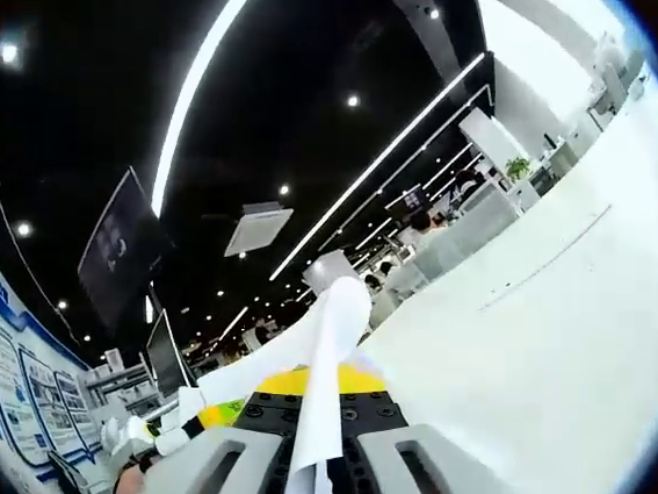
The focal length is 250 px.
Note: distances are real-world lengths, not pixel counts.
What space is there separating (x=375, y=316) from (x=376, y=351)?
3076 mm

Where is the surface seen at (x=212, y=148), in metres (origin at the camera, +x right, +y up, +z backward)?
(-1.245, 1.088, -2.292)

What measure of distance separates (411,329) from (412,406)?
35.6cm

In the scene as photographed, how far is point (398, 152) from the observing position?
4645 mm

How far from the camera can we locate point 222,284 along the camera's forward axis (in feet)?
15.561

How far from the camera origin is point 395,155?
468.2 cm

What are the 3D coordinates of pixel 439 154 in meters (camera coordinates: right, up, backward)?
(2.880, 2.438, -5.606)

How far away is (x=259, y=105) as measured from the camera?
2185 mm

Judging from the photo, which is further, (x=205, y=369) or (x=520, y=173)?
(x=205, y=369)

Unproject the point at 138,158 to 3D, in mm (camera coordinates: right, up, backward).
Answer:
(-1837, 893, -1737)

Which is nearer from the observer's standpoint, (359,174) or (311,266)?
(359,174)

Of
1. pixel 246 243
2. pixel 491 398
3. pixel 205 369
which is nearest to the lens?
pixel 491 398

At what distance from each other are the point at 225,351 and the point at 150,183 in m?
4.975

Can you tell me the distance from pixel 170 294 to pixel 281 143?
3388 mm

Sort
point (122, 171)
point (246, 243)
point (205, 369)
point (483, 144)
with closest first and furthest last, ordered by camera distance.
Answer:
point (122, 171)
point (246, 243)
point (483, 144)
point (205, 369)

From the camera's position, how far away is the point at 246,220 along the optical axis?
10.184ft

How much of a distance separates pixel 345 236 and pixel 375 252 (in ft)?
3.004

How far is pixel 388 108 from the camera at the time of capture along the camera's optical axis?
3273mm

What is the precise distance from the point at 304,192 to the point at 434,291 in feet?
11.405

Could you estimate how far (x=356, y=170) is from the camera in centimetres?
435.4

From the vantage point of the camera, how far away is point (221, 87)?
175.3cm

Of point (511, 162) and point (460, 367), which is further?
point (511, 162)

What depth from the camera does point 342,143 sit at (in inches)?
138.26
